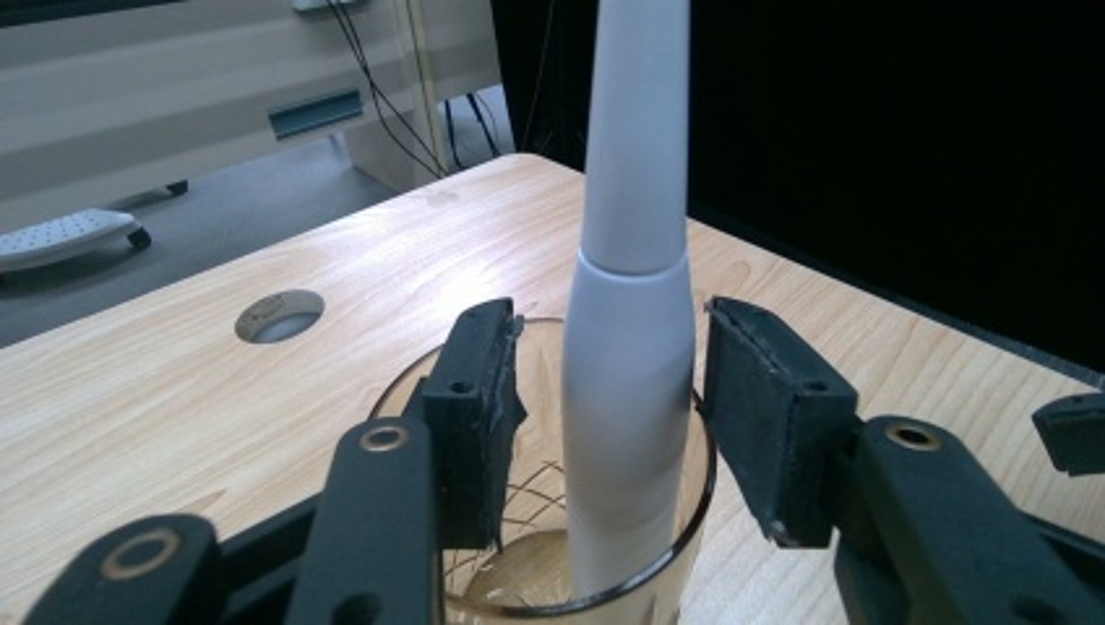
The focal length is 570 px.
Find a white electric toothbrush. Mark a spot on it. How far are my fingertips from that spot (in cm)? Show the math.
Where the fingertips would meet: pixel (601, 350), depth: about 11.4 cm
White electric toothbrush: pixel (631, 308), depth: about 7.6 cm
Forward = object depth - fingertip depth = 7.6 - 11.4 = -3.8 cm
Right of the fingertips: about 0.1 cm
Down from the fingertips: about -0.8 cm
Distance = sqrt(forward^2 + right^2 + down^2) = sqrt((-3.8)^2 + 0.1^2 + (-0.8)^2) = 3.9 cm
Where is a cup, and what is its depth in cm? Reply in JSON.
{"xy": [509, 587], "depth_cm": 19.0}
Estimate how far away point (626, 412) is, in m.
0.08
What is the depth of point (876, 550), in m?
0.06
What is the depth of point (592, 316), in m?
0.08
